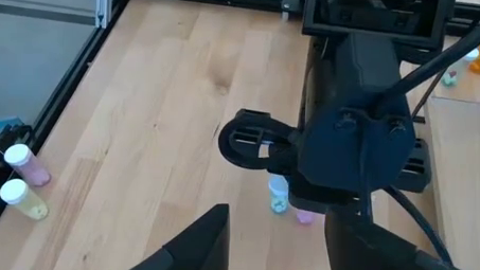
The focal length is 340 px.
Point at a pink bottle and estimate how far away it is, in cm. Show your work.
Position in the image: (20, 158)
Endpoints: (10, 147), (46, 183)
Apparent size = √((46 − 10)² + (183 − 147)²) = 51 px
Real size ≈ 6.2 cm
Distance from the camera = focal length × real size ÷ apparent size = 340 × 6.2 ÷ 51 = 41.3 cm
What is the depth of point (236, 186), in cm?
44.2
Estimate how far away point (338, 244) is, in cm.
9.5
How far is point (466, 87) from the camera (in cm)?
53.9
